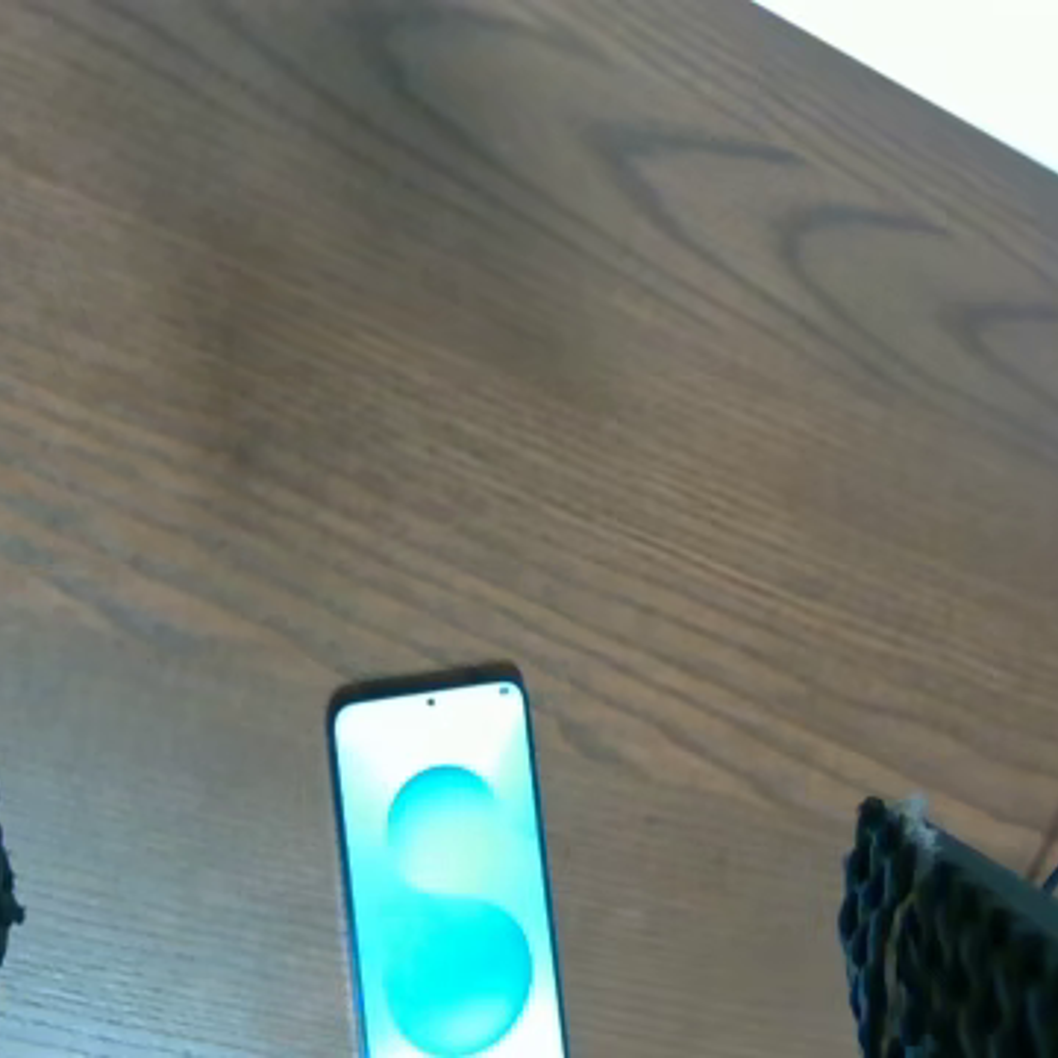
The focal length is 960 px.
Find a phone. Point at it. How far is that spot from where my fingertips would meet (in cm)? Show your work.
Where the fingertips would meet: at (427, 868), depth ≈ 9.5 cm
Phone: at (433, 733), depth ≈ 34.2 cm
Ahead = object depth - fingertip depth = 34.2 - 9.5 = 24.7 cm
Right of the fingertips ≈ 0.0 cm
Down from the fingertips ≈ 3.9 cm
Distance = √(ahead² + right² + down²) = √(24.7² + 0.0² + 3.9²) = 25.0 cm
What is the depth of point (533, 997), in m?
0.344
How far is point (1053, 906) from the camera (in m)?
0.076
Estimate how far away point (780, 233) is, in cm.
42.7
